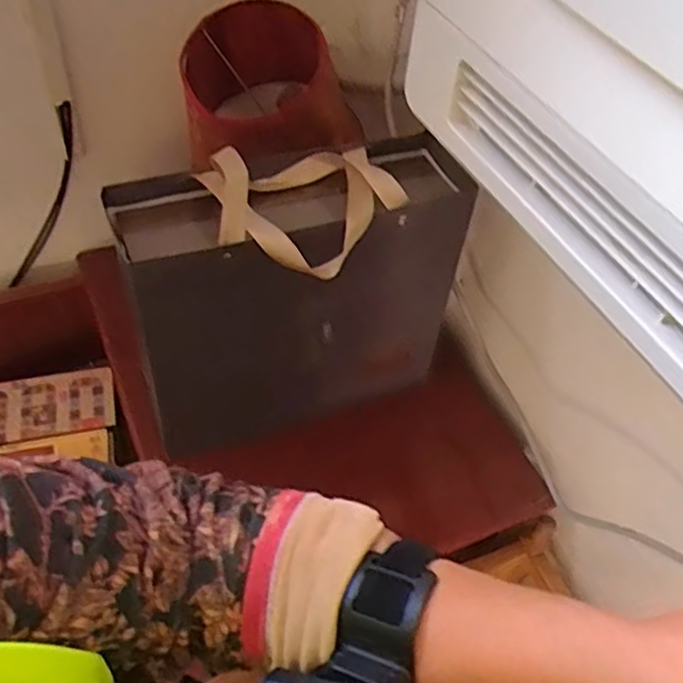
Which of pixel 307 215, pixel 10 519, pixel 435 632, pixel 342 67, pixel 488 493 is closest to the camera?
pixel 10 519

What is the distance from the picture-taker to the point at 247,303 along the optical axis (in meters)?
0.697

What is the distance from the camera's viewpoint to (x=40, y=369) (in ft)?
3.534

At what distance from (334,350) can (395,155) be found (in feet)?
0.769

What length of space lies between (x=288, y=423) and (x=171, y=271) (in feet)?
1.170

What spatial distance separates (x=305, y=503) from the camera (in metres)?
0.324

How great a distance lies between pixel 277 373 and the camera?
0.828 meters

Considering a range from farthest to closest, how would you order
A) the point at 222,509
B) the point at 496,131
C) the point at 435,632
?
the point at 496,131, the point at 222,509, the point at 435,632

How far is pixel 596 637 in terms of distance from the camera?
256mm

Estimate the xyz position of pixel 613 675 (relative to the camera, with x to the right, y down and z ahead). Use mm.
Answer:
(98, 121, 246)

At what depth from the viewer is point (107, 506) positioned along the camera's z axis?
0.280 meters

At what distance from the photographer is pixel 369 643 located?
28.3cm

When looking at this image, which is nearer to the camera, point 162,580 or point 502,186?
point 162,580

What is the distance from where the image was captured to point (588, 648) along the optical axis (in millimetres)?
255

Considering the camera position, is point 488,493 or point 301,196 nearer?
point 301,196

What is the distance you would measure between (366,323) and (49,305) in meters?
0.497

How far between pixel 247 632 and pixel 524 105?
45.9 centimetres

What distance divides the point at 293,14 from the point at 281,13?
0.015 meters

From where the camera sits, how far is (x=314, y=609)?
0.290 m

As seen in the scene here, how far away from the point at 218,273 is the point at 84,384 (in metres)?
0.527

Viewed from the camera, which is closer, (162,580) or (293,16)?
(162,580)

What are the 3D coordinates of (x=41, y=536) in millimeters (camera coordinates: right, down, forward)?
(-110, 71, 250)

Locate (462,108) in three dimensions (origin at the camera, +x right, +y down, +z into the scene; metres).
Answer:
(0.084, -0.162, 0.473)
